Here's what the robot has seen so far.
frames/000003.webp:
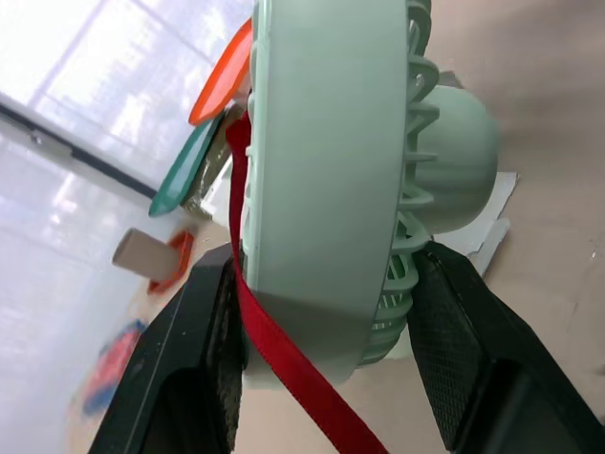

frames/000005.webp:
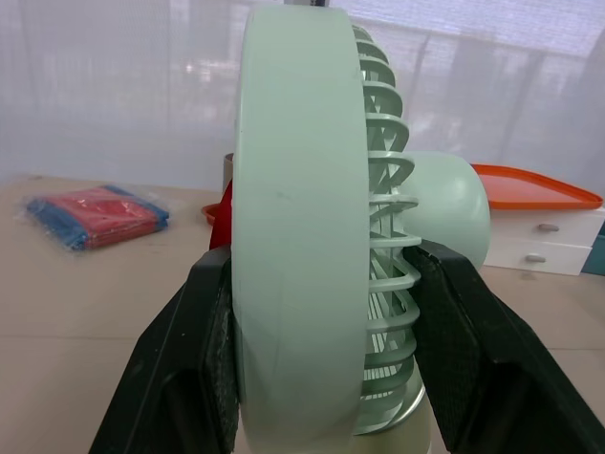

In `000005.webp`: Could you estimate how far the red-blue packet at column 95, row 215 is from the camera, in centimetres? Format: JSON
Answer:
{"result_cm": 44.3}
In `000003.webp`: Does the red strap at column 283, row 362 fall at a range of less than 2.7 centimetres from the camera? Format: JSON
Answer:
{"result": false}
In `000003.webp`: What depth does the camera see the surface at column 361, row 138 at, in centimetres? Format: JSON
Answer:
{"result_cm": 6.3}
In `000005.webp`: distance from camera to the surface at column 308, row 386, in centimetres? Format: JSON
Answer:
{"result_cm": 6.8}
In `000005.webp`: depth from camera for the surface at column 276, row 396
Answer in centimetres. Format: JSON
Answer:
{"result_cm": 6.9}
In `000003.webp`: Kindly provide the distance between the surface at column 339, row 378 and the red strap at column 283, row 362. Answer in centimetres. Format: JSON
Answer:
{"result_cm": 2.5}
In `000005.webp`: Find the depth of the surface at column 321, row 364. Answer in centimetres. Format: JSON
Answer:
{"result_cm": 6.6}
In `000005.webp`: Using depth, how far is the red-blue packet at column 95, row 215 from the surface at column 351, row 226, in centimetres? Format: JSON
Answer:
{"result_cm": 45.6}
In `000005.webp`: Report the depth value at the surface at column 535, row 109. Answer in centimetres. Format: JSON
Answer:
{"result_cm": 80.4}
